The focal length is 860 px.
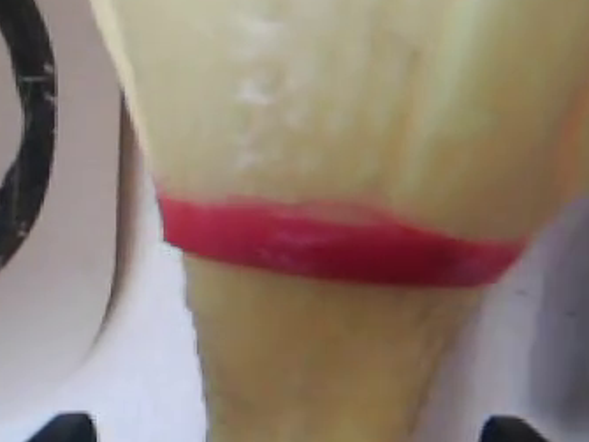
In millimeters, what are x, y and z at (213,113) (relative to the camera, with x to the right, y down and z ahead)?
(-9, -12, 98)

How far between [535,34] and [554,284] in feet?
0.182

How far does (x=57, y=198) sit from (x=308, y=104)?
8.2 centimetres

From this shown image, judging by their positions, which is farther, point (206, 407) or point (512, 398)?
point (512, 398)

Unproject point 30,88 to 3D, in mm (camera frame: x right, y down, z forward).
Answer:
(-47, -24, 155)

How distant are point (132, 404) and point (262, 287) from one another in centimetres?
10.0

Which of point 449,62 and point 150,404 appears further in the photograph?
point 150,404

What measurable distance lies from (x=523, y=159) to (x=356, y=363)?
31mm

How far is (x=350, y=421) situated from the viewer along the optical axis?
106 mm

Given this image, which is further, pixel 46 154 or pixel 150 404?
pixel 150 404

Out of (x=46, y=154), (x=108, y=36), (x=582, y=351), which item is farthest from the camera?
(x=46, y=154)

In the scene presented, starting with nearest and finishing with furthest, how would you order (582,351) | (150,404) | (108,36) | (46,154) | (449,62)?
(449,62) < (108,36) < (582,351) < (46,154) < (150,404)

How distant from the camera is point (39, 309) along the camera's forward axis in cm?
16.5

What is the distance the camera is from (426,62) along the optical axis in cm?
9.0

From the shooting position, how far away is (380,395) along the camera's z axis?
0.107 meters

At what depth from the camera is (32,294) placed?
16.1 centimetres

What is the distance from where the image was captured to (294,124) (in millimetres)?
95

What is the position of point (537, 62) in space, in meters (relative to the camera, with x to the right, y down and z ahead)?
(0.025, -0.016, 0.091)

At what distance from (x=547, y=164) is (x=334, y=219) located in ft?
0.080

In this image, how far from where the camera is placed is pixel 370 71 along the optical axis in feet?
0.299

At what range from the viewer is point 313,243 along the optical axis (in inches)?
3.84

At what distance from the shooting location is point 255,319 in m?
0.101

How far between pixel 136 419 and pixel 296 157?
0.112 meters
